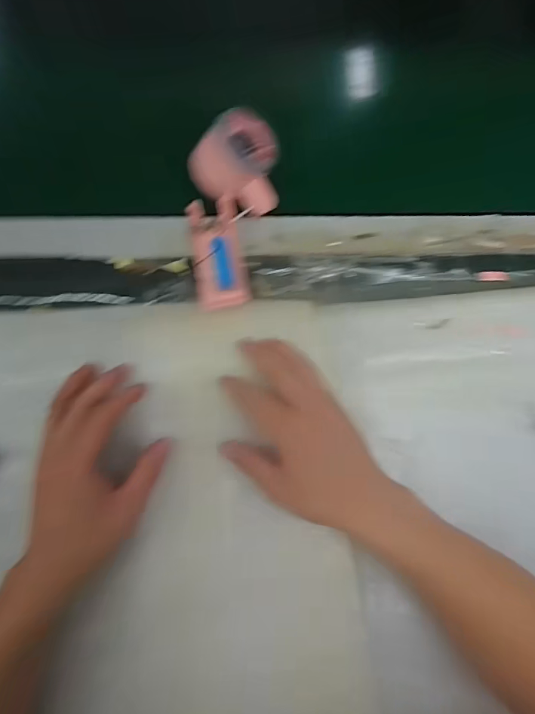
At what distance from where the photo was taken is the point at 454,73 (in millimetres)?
621

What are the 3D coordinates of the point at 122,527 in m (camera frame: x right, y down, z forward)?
(-0.103, 0.122, 0.290)

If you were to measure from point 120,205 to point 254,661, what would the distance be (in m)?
0.54

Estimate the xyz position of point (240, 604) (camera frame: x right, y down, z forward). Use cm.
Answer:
(-2.1, 19.5, 32.1)

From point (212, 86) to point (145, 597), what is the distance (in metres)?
0.66

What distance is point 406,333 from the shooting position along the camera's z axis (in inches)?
14.49

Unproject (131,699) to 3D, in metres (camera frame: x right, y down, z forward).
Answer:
(-0.097, 0.245, 0.290)

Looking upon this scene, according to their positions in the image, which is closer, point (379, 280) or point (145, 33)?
point (379, 280)

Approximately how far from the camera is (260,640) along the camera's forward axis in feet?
1.03

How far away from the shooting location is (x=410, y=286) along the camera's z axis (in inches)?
14.68

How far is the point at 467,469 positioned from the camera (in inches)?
13.80

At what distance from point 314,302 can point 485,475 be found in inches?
8.37

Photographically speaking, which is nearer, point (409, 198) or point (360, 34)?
point (360, 34)

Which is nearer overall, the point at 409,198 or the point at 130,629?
the point at 130,629

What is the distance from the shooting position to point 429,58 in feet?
2.04

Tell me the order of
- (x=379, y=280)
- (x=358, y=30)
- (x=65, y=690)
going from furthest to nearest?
(x=358, y=30) > (x=379, y=280) > (x=65, y=690)

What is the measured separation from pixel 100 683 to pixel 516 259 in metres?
0.49

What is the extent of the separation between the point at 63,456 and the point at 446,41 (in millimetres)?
750

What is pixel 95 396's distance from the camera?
1.017ft

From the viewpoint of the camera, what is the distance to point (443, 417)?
35.6 centimetres

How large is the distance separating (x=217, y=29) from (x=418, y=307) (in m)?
0.53

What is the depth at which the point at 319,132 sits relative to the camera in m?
0.69

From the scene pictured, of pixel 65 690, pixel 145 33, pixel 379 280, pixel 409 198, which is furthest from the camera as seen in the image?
pixel 409 198
